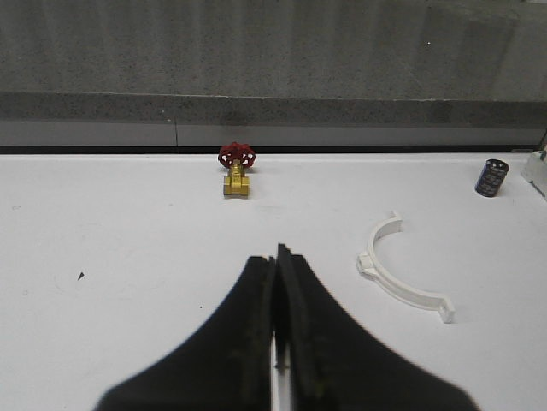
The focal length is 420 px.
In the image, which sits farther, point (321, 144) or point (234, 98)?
point (321, 144)

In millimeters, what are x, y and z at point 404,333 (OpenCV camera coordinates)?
(126, 142, 409)

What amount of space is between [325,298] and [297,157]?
0.56 meters

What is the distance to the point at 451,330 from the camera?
41.4cm

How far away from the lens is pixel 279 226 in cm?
52.0

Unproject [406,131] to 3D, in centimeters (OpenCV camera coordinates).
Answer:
(20.6, -8.6, 65.5)

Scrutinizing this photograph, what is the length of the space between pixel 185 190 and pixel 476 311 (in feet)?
1.22

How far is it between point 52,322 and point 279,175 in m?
0.33

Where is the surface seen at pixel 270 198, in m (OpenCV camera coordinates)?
(-0.005, 0.016, 0.562)

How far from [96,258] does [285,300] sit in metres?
0.41

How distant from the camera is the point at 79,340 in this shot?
1.258 ft

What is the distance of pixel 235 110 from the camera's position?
1.949 ft

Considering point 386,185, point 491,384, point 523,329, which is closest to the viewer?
point 491,384

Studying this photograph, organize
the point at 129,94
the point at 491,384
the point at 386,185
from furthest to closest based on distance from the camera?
the point at 386,185 → the point at 129,94 → the point at 491,384

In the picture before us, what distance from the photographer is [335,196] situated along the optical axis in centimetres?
57.3

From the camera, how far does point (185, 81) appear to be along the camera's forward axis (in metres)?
0.61

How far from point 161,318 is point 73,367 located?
8.2 cm

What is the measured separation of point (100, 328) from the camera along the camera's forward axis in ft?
1.29

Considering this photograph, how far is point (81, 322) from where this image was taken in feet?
1.30

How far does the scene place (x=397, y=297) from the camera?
0.44 meters

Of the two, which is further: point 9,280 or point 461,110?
point 461,110

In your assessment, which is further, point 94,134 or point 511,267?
point 94,134

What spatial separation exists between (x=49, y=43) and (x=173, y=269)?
1.290 ft
